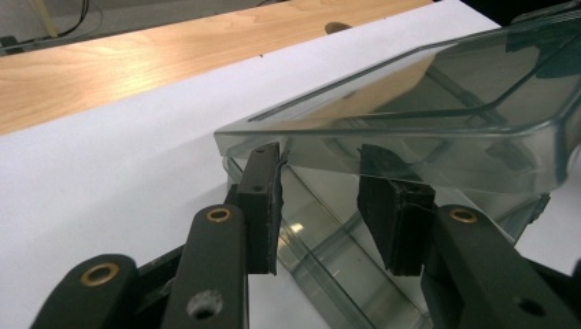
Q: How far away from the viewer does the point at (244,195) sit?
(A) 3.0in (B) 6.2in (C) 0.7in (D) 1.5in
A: (A)
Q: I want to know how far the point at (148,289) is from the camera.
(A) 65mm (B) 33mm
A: (A)
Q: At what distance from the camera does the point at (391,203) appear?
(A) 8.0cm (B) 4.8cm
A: (A)
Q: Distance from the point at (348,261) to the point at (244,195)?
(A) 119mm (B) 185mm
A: (A)
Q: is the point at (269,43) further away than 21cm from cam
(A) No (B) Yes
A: (B)
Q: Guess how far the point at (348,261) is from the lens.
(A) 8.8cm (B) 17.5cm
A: (B)
